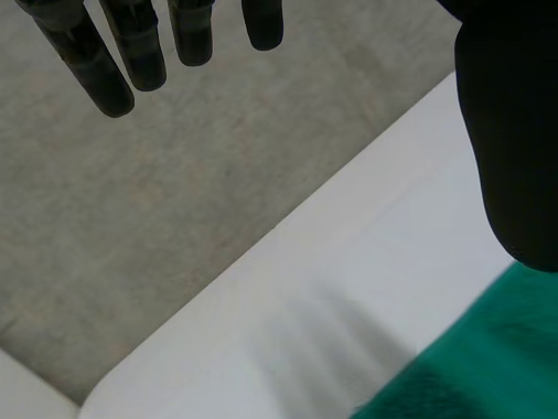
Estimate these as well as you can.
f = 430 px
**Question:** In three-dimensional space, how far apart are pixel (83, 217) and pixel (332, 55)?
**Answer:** Roughly 39 cm.

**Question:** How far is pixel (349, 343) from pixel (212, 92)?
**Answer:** Roughly 36 cm.

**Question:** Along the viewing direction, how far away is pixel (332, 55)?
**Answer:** Roughly 58 cm.

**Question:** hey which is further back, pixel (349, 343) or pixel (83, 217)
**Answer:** Pixel (83, 217).

